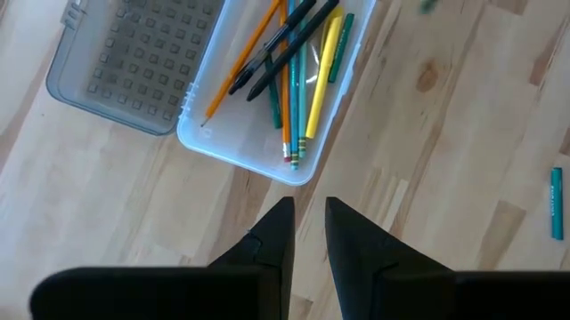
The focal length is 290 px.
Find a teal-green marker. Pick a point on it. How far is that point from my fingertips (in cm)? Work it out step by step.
Where the fingertips would meet: at (313, 212), depth: about 11.0 cm
Teal-green marker: at (555, 189), depth: about 29.8 cm
Forward = object depth - fingertip depth = 29.8 - 11.0 = 18.8 cm
Right of the fingertips: about 27.0 cm
Down from the fingertips: about 1.0 cm
Total distance = sqrt(forward^2 + right^2 + down^2) = sqrt(18.8^2 + 27.0^2 + 1.0^2) = 32.9 cm
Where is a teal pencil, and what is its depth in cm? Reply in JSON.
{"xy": [304, 22], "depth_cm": 29.9}
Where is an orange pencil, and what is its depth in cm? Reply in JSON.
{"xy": [262, 27], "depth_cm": 29.5}
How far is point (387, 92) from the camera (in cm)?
30.3
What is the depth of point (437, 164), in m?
0.301
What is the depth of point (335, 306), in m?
0.299
